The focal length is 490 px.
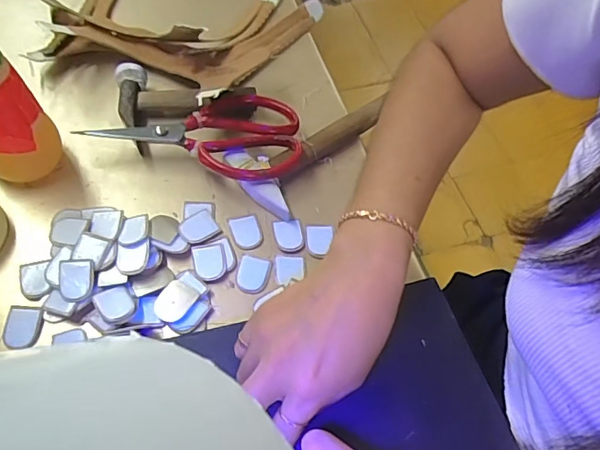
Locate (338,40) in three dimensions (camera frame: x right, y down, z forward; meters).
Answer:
(0.122, -0.590, 1.616)

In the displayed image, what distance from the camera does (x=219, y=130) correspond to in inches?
18.05

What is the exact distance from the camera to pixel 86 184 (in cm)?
43.9

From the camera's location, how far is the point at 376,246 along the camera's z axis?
31.2 centimetres

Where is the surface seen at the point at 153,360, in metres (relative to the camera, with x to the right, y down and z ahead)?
(-0.104, 0.097, 0.345)

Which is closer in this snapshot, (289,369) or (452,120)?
(289,369)

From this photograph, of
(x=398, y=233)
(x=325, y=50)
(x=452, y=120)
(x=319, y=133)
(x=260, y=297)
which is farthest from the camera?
(x=325, y=50)

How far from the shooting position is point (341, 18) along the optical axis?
166.2 centimetres

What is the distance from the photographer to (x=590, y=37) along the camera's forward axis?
251mm

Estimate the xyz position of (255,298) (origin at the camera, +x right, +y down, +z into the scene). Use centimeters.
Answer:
(-3.6, 6.0, 39.9)

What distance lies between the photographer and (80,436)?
0.322 meters

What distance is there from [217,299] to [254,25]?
0.324 meters

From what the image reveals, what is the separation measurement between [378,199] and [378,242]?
0.034 m

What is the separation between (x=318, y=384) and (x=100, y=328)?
17.9 cm

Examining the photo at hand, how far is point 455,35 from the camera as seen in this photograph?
36.6 cm

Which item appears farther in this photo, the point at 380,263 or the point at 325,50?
the point at 325,50

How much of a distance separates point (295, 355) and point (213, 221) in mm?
176

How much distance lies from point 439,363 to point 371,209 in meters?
0.130

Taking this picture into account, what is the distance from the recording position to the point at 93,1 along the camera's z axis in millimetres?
552

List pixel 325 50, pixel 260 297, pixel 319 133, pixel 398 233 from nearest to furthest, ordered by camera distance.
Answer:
pixel 398 233, pixel 260 297, pixel 319 133, pixel 325 50

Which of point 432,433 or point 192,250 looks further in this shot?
point 192,250

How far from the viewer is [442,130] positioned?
35.8cm

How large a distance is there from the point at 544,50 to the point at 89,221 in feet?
1.132
